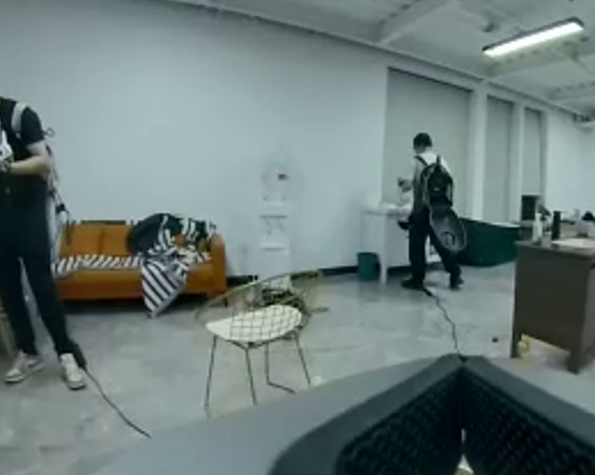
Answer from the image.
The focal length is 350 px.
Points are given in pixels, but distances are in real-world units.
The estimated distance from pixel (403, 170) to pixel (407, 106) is 85 cm.
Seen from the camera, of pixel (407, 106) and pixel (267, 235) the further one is pixel (407, 106).
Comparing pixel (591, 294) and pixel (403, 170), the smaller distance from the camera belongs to pixel (591, 294).
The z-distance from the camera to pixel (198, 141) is 340 cm.
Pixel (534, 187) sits 451 cm from the camera.
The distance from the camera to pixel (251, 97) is 346 cm.
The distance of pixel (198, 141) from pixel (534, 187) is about 472 cm.
